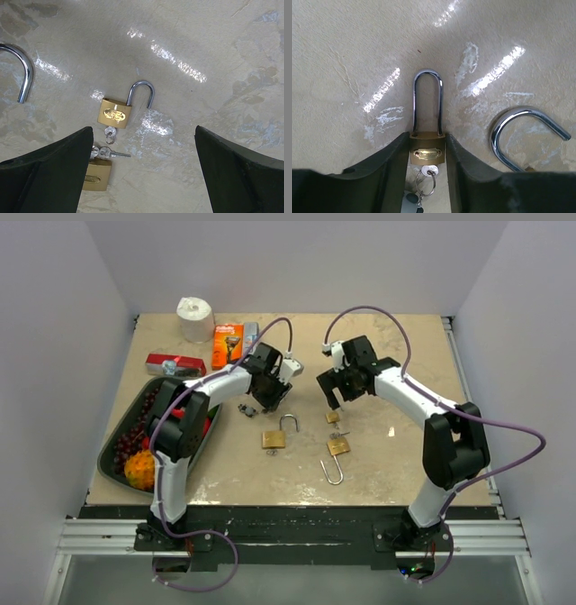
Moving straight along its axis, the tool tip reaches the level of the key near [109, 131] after 42 mm.
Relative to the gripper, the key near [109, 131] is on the left.
